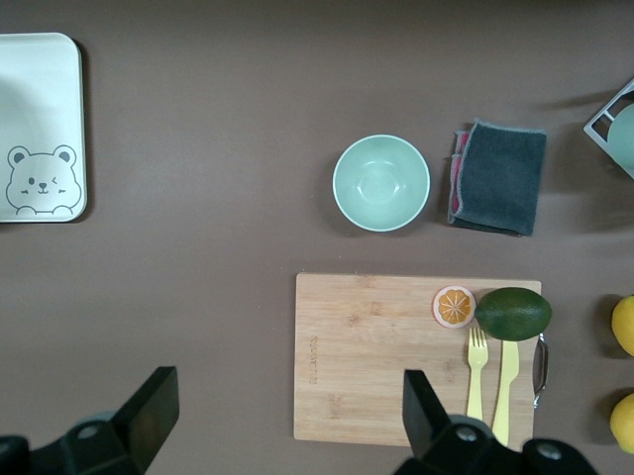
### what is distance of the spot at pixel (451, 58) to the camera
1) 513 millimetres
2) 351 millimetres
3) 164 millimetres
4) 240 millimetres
1) 513 millimetres

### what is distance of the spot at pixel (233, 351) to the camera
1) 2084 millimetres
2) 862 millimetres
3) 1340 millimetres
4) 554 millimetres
4) 554 millimetres

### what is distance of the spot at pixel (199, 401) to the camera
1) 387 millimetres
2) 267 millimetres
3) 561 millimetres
3) 561 millimetres

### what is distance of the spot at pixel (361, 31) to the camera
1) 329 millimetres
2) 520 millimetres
2) 520 millimetres

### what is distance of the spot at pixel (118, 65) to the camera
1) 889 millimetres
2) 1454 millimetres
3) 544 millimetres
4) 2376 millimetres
3) 544 millimetres

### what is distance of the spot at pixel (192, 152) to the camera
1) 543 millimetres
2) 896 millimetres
1) 543 millimetres

